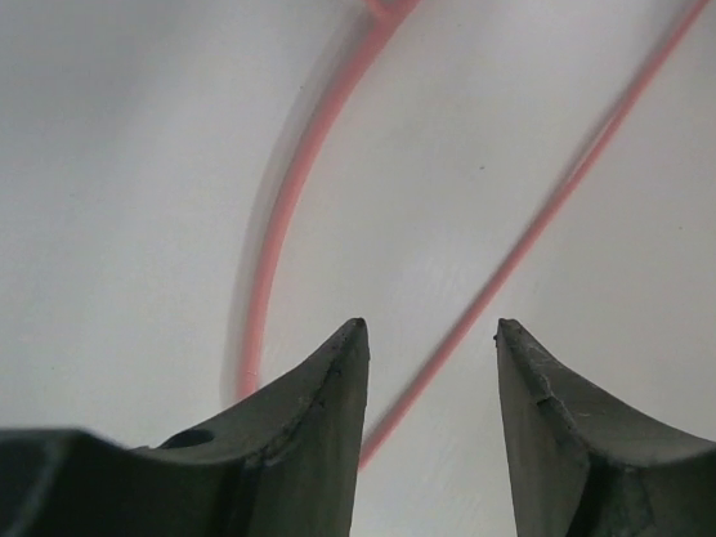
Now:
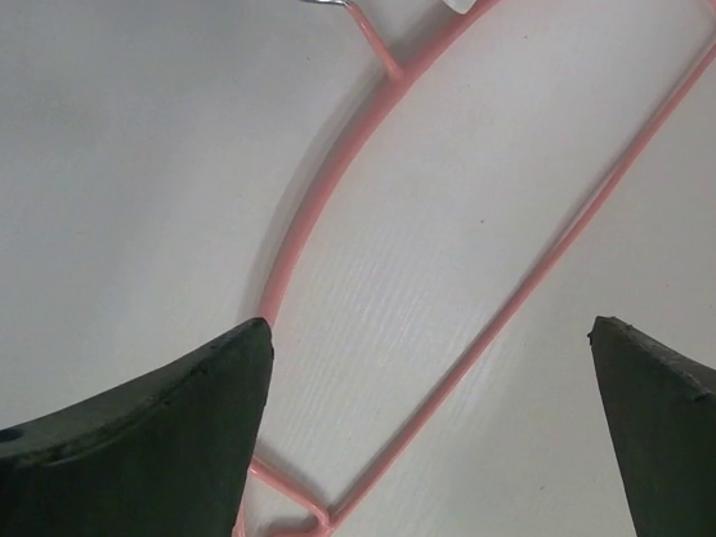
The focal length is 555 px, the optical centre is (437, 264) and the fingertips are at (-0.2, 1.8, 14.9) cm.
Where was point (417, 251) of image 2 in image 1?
[417, 199]
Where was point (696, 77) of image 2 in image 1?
[702, 5]
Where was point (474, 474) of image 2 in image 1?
[489, 424]
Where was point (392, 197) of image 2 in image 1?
[386, 145]
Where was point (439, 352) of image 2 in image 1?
[447, 300]
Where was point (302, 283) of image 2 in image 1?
[301, 236]
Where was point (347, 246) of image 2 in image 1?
[343, 197]
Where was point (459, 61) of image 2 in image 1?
out of view
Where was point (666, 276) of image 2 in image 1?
[678, 218]
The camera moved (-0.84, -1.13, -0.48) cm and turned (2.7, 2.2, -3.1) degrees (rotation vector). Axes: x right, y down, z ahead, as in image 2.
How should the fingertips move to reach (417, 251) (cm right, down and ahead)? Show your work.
Match in image 1: (417, 199)
Lens distortion: small
Without the rotation = (417, 199) rotated by (-2.7, -2.2, 3.1) degrees = (399, 224)
Parallax in y = 224 - 251 = -27 px
Pixels from centre = 224 - 264 = -40 px
Depth = (focal length · move down - pixels from centre · move ahead) / parallax = (555 · (-1.13) - (-40) · (-0.48)) / (-27) = (-627.15 - 19.2) / (-27) = -646.35 / (-27) = 23.9 cm
Right of the camera = (x - centre x) · depth / focal length = (417 - 437) · 23.9 / 555 = -0.9 cm
Down from the camera = (y - centre y) · depth / focal length = (251 - 264) · 23.9 / 555 = -0.6 cm
Offset = (right, down, depth) - fingertips = (-0.9, -0.6, 23.9) - (-0.2, 1.8, 14.9) = (-0.7, -2.4, 9.0) cm
Between the fingers? no
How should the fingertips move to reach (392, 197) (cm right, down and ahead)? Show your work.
Match in image 1: (386, 145)
Lens distortion: small
Without the rotation = (386, 145) rotated by (-2.7, -2.2, 3.1) degrees = (371, 169)
Parallax in y = 169 - 197 = -28 px
Pixels from centre = 169 - 264 = -95 px
Depth = (focal length · move down - pixels from centre · move ahead) / parallax = (555 · (-1.13) - (-95) · (-0.48)) / (-28) = (-627.15 - 45.6) / (-28) = -672.75 / (-28) = 24.0 cm
Right of the camera = (x - centre x) · depth / focal length = (392 - 437) · 24.0 / 555 = -1.9 cm
Down from the camera = (y - centre y) · depth / focal length = (197 - 264) · 24.0 / 555 = -2.9 cm
Offset = (right, down, depth) - fingertips = (-1.9, -2.9, 24.0) - (-0.2, 1.8, 14.9) = (-1.7, -4.7, 9.1) cm
Between the fingers? no
